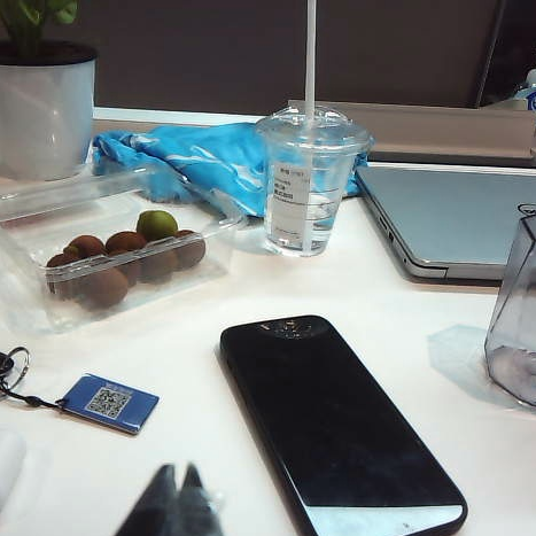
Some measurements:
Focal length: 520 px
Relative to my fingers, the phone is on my right.
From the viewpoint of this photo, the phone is 284 millimeters away.
